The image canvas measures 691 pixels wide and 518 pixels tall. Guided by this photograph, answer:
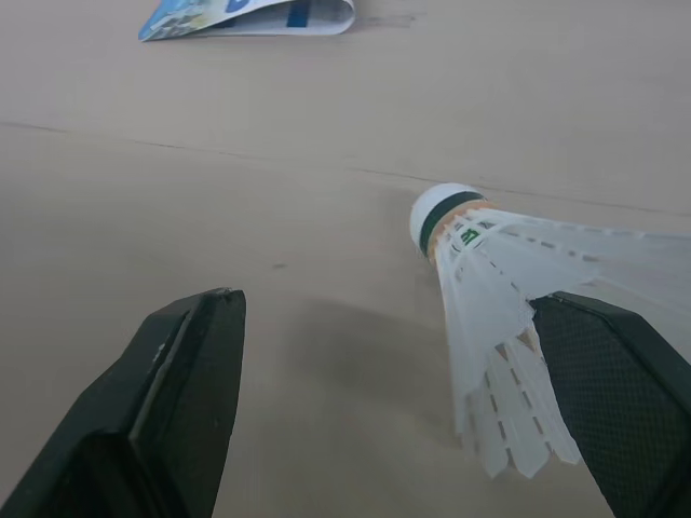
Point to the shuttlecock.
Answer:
[486, 325]

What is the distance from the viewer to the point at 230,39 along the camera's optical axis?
0.252m

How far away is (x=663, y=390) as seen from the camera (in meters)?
0.060

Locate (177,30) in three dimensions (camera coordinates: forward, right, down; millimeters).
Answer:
(254, -103, -139)

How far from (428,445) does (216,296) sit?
5.8 centimetres

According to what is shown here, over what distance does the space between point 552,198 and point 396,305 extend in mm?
72

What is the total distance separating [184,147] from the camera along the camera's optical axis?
0.596ft

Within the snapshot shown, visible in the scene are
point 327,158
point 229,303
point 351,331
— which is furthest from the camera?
point 327,158

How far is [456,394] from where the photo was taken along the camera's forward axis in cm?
10.4

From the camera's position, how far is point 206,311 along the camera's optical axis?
0.073 m

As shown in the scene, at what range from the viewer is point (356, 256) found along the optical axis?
0.136 metres

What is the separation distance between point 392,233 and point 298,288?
0.038 m

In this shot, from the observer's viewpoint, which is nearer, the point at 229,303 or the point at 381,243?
the point at 229,303

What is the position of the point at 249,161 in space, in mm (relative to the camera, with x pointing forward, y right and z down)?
(173, -40, -41)

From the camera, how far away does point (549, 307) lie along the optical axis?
0.295ft

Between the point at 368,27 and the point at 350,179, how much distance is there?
143 mm

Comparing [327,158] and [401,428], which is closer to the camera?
[401,428]

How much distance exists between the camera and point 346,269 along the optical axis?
0.436 ft
